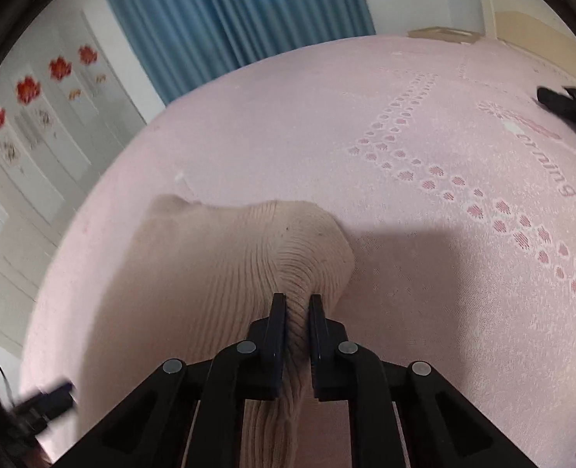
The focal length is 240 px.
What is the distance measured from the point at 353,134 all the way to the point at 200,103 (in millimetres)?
719

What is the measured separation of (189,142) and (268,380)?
1.774 feet

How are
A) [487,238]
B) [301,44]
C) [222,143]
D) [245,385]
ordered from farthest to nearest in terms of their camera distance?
[301,44]
[222,143]
[487,238]
[245,385]

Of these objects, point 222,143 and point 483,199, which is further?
point 222,143

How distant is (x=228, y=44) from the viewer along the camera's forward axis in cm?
138.8

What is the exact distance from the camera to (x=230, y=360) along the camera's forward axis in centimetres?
6.8

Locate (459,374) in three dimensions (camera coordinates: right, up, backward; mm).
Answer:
(102, -83, -96)

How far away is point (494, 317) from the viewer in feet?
0.346

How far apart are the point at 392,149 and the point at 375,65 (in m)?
0.420

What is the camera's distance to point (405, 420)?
0.050 metres

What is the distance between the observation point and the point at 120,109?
1604 mm

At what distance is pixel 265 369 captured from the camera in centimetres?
6.9

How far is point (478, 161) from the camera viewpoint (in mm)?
188

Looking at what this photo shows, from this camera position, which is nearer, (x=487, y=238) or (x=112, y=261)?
(x=487, y=238)

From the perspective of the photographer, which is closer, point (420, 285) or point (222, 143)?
point (420, 285)

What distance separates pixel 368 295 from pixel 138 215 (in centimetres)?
38.6

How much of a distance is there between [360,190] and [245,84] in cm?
71.8

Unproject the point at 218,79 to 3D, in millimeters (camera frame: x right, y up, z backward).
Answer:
(-384, 842, -1069)

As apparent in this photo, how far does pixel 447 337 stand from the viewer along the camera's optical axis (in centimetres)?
11.4

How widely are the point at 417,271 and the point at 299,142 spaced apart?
0.760 ft

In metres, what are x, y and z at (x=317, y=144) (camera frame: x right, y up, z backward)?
(0.037, 0.115, -0.291)

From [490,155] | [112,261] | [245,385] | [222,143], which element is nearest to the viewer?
[245,385]

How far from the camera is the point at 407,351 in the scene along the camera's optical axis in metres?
0.119
